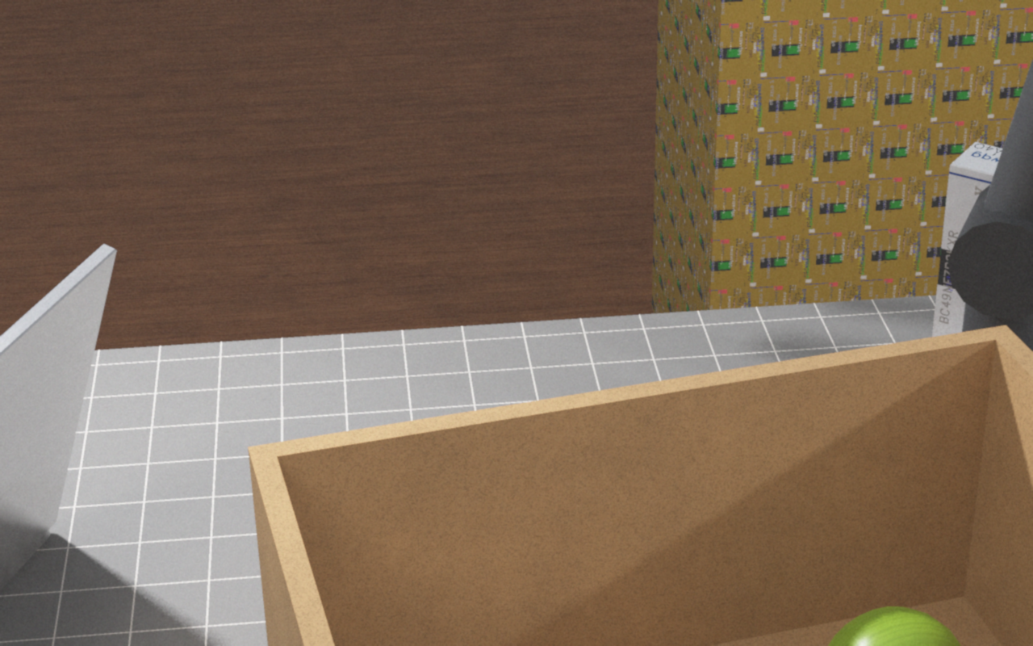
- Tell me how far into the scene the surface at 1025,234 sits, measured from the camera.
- roughly 1.07 m
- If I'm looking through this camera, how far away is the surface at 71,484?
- roughly 1.22 m
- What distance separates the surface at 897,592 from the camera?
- roughly 1.09 m
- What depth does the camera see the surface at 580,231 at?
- roughly 3.26 m
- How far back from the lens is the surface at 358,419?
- roughly 1.28 m
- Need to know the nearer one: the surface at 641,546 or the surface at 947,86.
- the surface at 641,546
